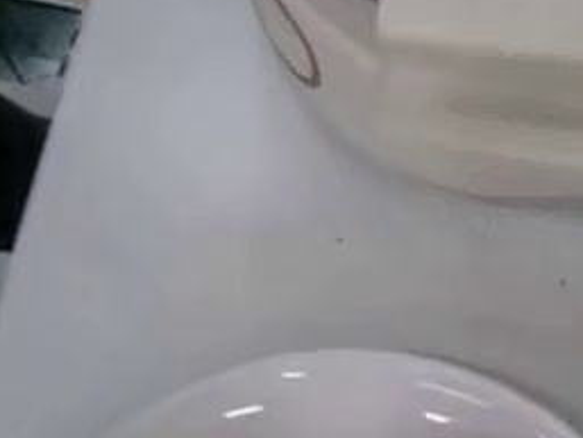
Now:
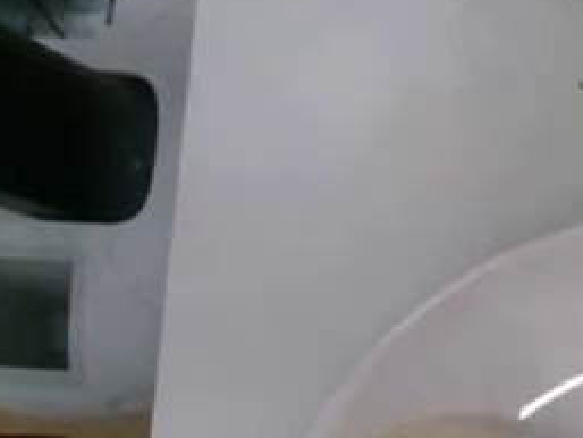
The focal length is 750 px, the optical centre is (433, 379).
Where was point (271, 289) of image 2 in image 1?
[70, 362]
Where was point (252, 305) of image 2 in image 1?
[53, 372]
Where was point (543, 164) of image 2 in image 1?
[304, 292]
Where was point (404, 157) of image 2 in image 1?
[196, 272]
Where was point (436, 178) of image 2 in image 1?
[218, 291]
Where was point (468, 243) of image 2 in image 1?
[233, 347]
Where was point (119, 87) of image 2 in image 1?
hidden
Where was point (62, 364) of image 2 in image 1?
out of view
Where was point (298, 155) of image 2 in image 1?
[112, 258]
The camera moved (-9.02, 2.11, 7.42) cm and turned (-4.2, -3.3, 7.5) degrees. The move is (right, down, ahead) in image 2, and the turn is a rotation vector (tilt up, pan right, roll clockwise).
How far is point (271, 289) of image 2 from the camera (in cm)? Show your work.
Match in image 1: (70, 362)
Lens distortion: small
Without the rotation = (70, 362) rotated by (4.2, 3.3, -7.5) degrees = (118, 352)
Parallax in x = 118 - 271 = -153 px
Pixels from centre = 118 - 433 = -315 px
Depth = (focal length * move right - pixels from centre * move ahead) / parallax = (750 * (-9.02) - (-315) * 7.42) / (-153) = (-6765 - (-2337.3)) / (-153) = -4427.7 / (-153) = 28.9 cm
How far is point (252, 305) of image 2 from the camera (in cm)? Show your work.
Match in image 1: (53, 372)
Lens distortion: small
Without the rotation = (53, 372) rotated by (4.2, 3.3, -7.5) degrees = (104, 364)
Parallax in x = 104 - 252 = -148 px
Pixels from centre = 104 - 433 = -329 px
Depth = (focal length * move right - pixels from centre * move ahead) / parallax = (750 * (-9.02) - (-329) * 7.42) / (-148) = (-6765 - (-2441.18)) / (-148) = -4323.82 / (-148) = 29.2 cm
